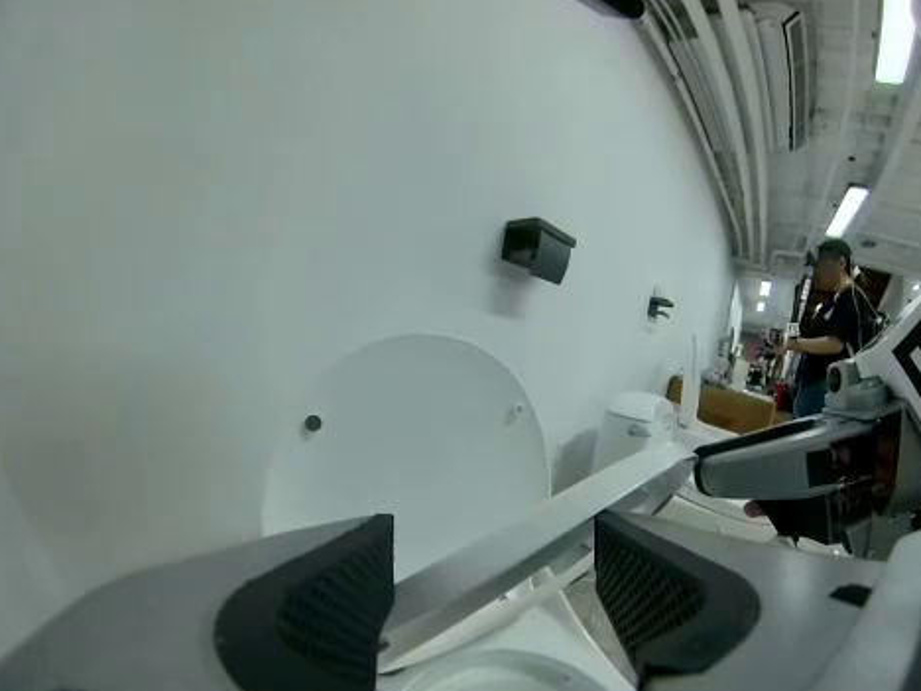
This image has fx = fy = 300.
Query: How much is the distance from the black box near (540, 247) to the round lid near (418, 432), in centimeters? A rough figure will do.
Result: 53 cm
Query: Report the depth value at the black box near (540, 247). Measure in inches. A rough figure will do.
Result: 26 in
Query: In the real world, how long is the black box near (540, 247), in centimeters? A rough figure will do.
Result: 18 cm
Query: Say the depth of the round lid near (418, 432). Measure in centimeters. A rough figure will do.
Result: 33 cm
